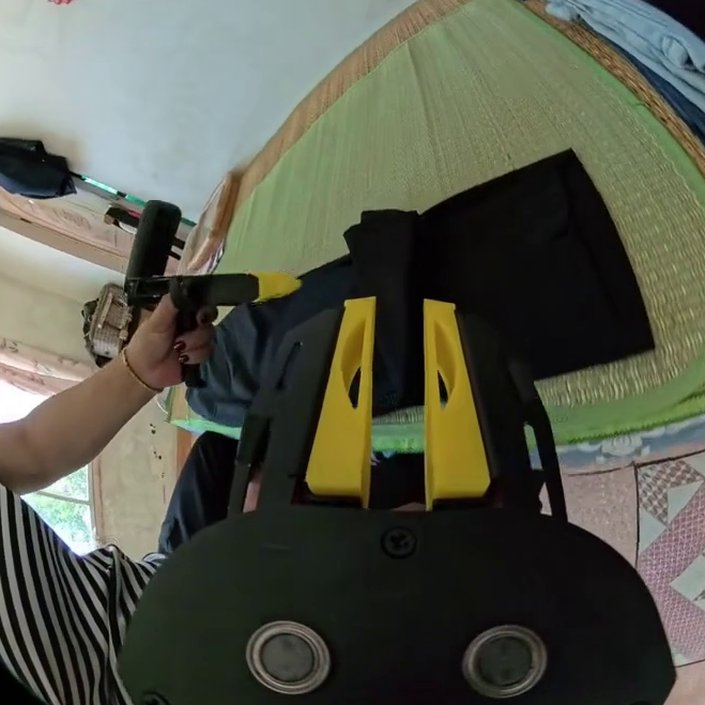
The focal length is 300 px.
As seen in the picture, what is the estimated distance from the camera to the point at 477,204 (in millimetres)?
213

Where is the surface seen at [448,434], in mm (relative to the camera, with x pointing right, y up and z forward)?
(23, -21, 71)

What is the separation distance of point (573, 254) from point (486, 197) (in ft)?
0.306

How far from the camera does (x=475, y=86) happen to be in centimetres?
24.1

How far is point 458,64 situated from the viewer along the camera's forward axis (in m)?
0.268

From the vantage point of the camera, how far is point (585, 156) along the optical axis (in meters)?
0.147

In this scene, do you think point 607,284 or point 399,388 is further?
point 399,388

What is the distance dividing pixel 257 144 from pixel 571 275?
1099 millimetres

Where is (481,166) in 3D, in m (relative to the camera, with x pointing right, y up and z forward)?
(0.114, 0.168, 0.222)

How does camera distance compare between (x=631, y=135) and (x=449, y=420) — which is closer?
(x=449, y=420)

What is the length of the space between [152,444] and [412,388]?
11.643 feet

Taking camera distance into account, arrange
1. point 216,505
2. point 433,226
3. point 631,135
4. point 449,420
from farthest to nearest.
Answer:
point 216,505 > point 433,226 > point 631,135 > point 449,420

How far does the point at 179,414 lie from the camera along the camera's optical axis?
2.988 feet

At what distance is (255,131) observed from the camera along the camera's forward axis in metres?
0.823

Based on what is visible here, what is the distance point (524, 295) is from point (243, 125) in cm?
106.4

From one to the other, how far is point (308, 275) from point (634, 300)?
374 millimetres

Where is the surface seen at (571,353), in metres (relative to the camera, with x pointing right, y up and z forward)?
(0.127, -0.004, 0.146)

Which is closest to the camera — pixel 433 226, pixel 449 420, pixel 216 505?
pixel 449 420

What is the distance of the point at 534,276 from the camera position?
0.560 feet

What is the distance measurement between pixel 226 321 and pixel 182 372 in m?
0.365

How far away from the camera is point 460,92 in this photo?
0.258m

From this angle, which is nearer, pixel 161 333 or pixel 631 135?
pixel 631 135

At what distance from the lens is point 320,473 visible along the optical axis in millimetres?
67
